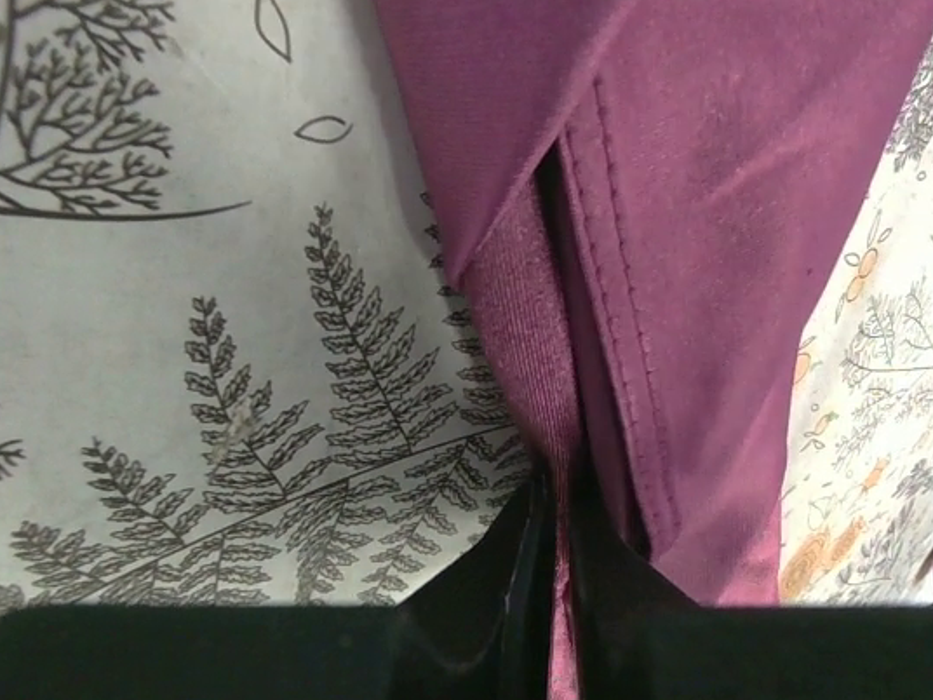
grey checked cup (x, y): No grey checked cup visible
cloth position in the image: 730,181
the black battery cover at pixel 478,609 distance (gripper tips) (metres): Can't see any black battery cover
